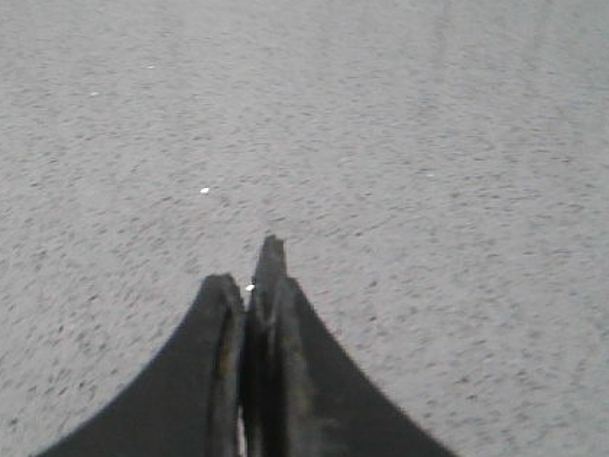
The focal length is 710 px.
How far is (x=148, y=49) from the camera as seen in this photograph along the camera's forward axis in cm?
48.5

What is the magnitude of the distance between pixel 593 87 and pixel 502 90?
57mm

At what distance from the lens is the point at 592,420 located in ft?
0.817

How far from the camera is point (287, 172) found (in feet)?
1.188

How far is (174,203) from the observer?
0.339 metres

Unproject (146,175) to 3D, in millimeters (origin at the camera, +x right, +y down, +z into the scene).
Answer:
(-81, -27, 358)

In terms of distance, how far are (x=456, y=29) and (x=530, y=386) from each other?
0.336 metres

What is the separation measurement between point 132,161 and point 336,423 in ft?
1.012

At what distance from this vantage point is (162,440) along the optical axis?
71mm

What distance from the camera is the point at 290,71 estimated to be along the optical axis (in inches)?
18.19

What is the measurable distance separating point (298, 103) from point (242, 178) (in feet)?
0.295

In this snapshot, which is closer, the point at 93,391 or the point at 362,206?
the point at 93,391

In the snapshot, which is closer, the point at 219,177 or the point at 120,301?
the point at 120,301

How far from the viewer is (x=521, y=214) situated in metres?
0.340

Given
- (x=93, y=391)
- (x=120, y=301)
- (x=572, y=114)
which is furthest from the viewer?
(x=572, y=114)

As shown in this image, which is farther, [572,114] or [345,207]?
[572,114]

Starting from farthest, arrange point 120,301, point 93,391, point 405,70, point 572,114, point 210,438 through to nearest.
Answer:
point 405,70, point 572,114, point 120,301, point 93,391, point 210,438

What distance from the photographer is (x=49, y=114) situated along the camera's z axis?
40.5 cm

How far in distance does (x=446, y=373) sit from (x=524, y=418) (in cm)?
2.8

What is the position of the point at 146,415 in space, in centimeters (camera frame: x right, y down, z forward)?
(-1.7, 2.0, 7.7)

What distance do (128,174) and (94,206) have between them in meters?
0.030

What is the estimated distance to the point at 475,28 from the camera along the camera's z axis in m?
0.528

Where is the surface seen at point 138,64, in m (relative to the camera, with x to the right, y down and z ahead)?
(-0.112, -0.110, 0.465)
